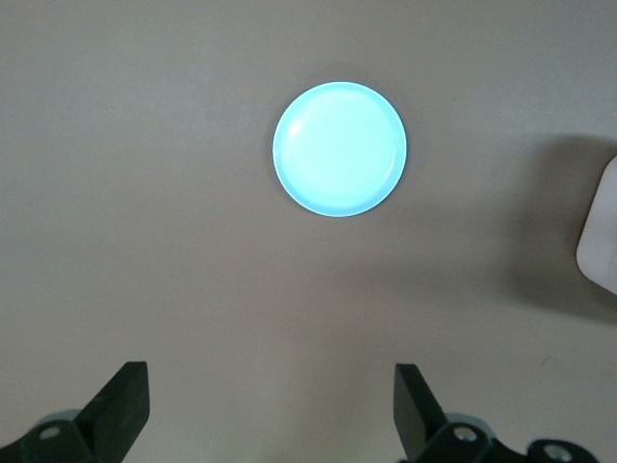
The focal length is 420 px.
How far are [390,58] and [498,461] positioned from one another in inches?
22.19

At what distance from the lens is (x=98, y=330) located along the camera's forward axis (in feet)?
2.180

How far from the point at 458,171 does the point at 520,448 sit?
460mm

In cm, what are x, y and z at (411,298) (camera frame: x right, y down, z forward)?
(15.5, 10.2, 64.0)

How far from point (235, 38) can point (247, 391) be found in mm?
538

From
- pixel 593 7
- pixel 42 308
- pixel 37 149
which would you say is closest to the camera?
pixel 593 7

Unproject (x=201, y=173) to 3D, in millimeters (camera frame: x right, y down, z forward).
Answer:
(-158, -86, 614)

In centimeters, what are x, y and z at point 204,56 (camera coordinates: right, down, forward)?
(-14.7, -24.7, 58.4)

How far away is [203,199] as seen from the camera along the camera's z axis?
0.621 meters

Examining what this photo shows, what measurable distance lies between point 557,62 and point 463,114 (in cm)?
14.0

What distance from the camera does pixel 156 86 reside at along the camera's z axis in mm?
593

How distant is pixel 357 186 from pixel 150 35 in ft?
1.190

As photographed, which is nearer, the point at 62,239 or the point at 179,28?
the point at 179,28

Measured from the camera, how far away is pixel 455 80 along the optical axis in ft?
1.906

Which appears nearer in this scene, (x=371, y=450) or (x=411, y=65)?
(x=411, y=65)

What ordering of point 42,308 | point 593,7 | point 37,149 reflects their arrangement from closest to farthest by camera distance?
point 593,7 → point 37,149 → point 42,308

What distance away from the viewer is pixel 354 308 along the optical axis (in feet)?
2.116

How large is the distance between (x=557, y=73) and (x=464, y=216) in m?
0.228

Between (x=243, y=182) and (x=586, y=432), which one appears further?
(x=586, y=432)

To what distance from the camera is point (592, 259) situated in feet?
1.860

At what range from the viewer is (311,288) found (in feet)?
2.105

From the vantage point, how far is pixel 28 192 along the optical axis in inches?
24.66

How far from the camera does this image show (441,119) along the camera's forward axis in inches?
23.28
